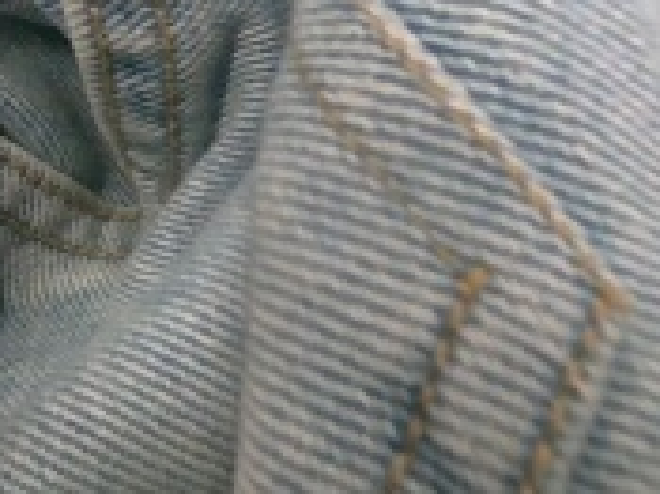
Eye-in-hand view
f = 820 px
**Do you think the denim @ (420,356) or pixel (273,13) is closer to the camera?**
Looks like the denim @ (420,356).

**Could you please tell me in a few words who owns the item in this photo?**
Sorry, I can't tell from the photo.

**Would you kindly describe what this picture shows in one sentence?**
The picture shows a blurry close-up of folded, faded blue denim fabric with tan stitched seams.

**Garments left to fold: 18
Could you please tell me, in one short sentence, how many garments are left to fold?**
There are 18 garments left to fold.

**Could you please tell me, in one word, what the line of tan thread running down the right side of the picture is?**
Stitching

